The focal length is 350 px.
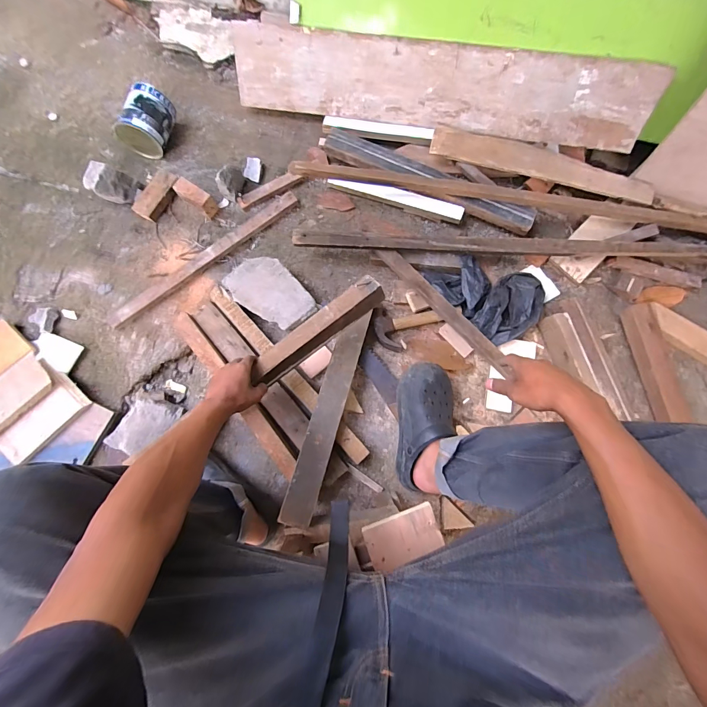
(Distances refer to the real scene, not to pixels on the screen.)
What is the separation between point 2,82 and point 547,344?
5.623 ft

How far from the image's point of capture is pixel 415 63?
0.849 meters

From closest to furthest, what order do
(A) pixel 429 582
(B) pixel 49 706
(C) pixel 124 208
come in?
(B) pixel 49 706 < (A) pixel 429 582 < (C) pixel 124 208

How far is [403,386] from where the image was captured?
28.74 inches

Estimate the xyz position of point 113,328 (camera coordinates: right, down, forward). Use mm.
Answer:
(-594, -62, 865)

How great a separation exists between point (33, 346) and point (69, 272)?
0.210m

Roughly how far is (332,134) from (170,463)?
860 mm

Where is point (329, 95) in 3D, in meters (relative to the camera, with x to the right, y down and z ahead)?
(-0.063, -0.680, 0.918)

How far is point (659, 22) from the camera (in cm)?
73.1

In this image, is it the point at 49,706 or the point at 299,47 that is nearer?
the point at 49,706

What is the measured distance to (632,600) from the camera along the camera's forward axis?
0.327 meters

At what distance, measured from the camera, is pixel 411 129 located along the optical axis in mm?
935

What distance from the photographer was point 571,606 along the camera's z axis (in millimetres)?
340

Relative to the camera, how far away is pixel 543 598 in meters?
0.348

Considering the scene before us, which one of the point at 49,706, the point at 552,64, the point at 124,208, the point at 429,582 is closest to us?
the point at 49,706

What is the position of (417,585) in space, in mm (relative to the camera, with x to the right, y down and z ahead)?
(70, 252, 378)

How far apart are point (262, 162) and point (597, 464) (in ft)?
3.301

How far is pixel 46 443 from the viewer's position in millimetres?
769

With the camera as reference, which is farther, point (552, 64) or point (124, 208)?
point (124, 208)

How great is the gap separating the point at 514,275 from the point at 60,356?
1096 mm

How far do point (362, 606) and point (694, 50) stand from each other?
1.226 m

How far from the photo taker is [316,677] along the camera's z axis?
32.0 cm
